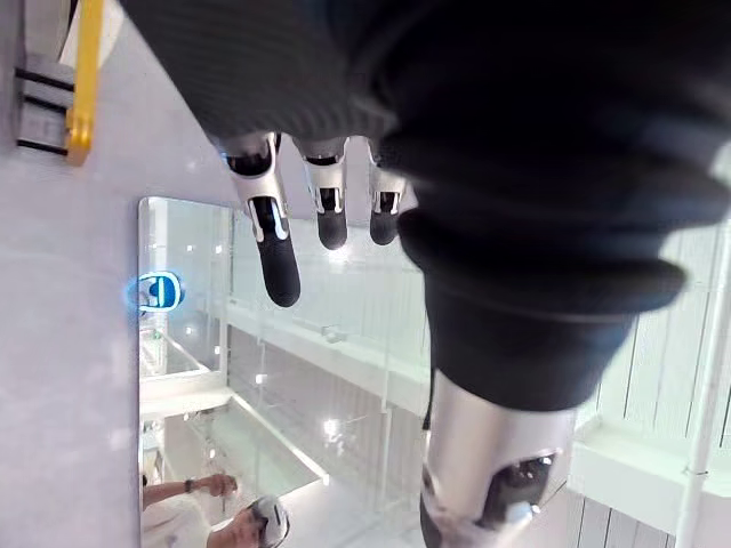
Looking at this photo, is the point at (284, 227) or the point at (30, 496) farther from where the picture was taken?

It's the point at (30, 496).

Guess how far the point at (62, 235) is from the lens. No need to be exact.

13in, roughly.

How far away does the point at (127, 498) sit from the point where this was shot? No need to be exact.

That's 16in.

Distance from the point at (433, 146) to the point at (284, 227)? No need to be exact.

4in or so.

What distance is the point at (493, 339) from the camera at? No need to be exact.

Around 3in.

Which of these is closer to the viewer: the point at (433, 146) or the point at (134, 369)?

The point at (433, 146), by the look of it.

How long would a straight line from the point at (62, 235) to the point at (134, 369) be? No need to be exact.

About 6in, straight-line.

